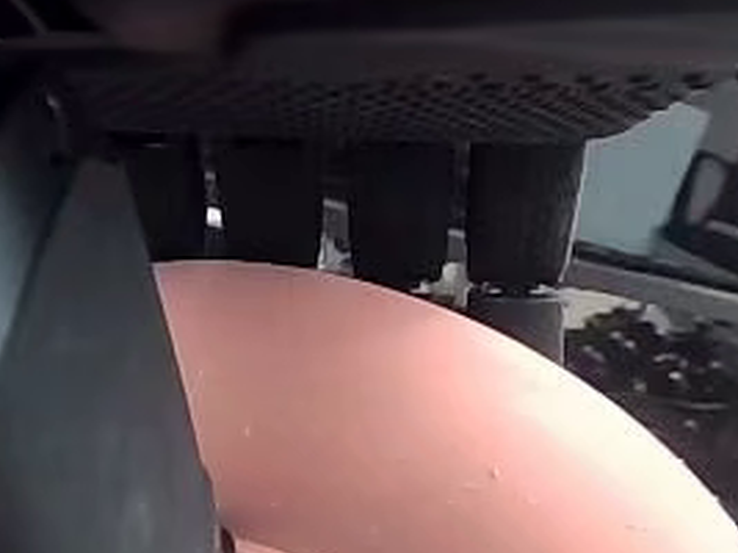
How far is point 183,465 away from point 167,76, in centimetres? Roughly is fine. Answer: 4
How much further from the camera does point 573,142 appear to be than point 299,89, in centimetres? Roughly is fine. Answer: 4
Estimate how far from the lens point 490,432 is. In centimetres, please. Roughly is fine. Answer: 10
how far point 299,89 from point 573,142
In centimetres, please. Roughly is fine. Answer: 5
Give the depth of point 167,76 relative to the camera. In centimetres, please. Roughly is fine. Answer: 6
How far into the scene is point 183,465, counting from the camera, in centimetres? Roughly is fine. Answer: 8
What's the z-distance of point 360,95 from the camera, in centimetres? Roughly is fine. Answer: 8
Can you tell how far point 95,463 is from the camera, in centimetres? Roughly is fine. Answer: 6
